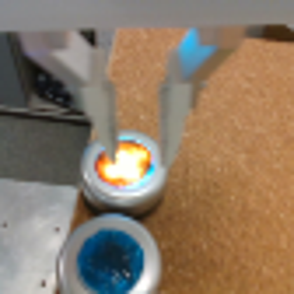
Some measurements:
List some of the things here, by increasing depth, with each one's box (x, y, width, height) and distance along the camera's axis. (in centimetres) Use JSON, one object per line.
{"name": "silver metal can", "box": [56, 214, 105, 80], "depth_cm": 22.7}
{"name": "silver metal can", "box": [80, 130, 88, 87], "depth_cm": 26.4}
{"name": "gray metal plate", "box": [0, 178, 77, 116], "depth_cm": 73.3}

